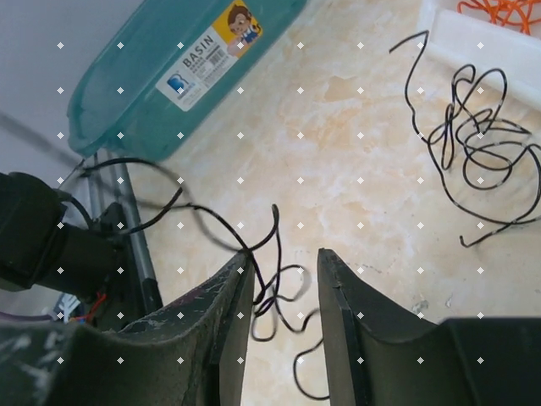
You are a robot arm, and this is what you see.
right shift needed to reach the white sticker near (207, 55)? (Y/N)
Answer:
N
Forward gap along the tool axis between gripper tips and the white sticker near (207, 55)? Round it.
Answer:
~29 cm
